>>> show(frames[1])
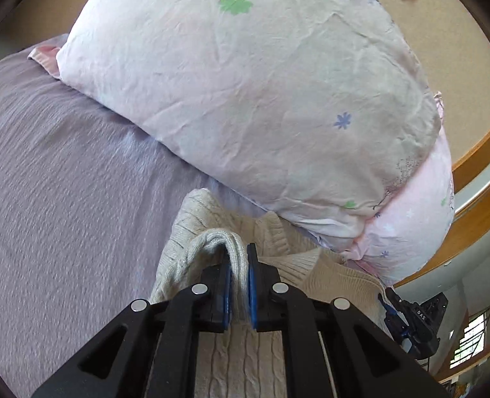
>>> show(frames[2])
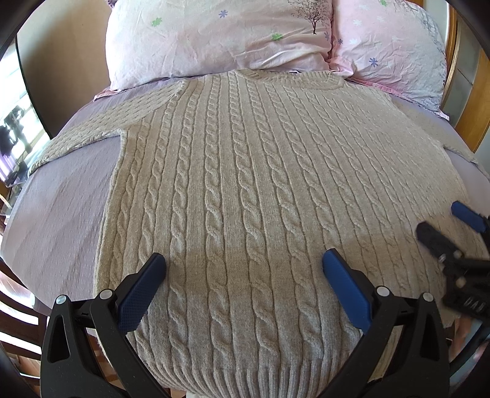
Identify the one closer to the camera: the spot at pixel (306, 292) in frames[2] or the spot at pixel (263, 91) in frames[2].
The spot at pixel (306, 292) in frames[2].

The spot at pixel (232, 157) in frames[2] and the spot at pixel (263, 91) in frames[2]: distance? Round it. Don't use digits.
Fifteen centimetres.

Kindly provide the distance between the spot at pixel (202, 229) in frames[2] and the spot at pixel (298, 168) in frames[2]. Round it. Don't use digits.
Nine centimetres.

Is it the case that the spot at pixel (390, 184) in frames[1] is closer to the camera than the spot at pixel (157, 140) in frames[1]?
Nope.

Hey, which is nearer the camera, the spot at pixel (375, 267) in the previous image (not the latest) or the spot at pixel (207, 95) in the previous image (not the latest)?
The spot at pixel (207, 95) in the previous image (not the latest).

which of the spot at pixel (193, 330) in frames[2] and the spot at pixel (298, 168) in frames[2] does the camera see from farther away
The spot at pixel (298, 168) in frames[2].

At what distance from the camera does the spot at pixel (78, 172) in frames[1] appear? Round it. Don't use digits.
Ten centimetres.

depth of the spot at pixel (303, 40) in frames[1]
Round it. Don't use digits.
Eleven centimetres.

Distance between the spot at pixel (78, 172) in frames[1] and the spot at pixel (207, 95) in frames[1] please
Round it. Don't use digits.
Eleven centimetres.

